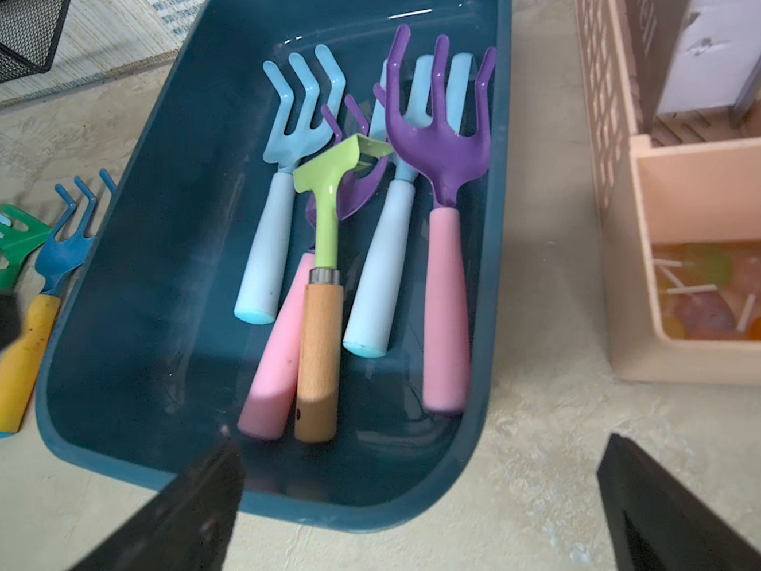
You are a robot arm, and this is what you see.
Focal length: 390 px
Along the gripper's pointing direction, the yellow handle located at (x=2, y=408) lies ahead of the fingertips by 14.5 cm.
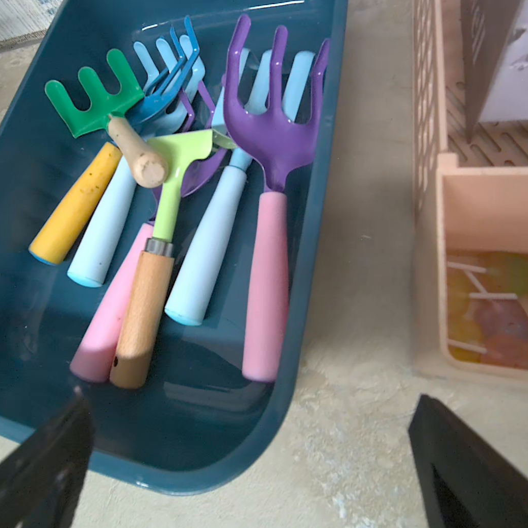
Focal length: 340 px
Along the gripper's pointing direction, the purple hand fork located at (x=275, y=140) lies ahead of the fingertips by 17.4 cm.
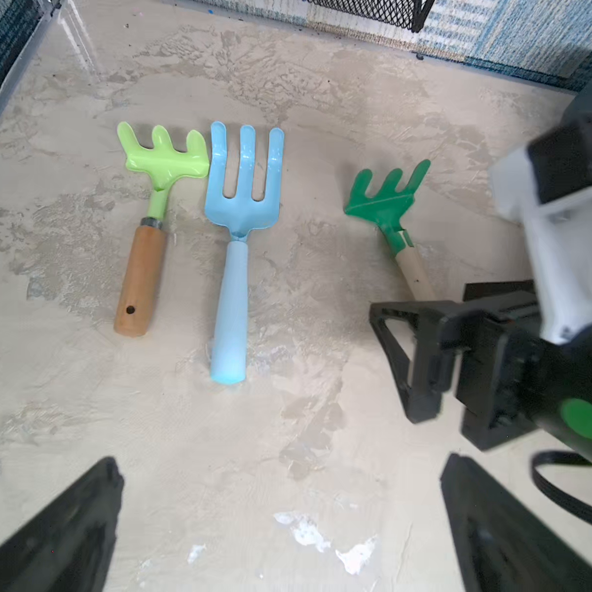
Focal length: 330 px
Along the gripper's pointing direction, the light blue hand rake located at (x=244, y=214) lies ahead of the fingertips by 21.8 cm.
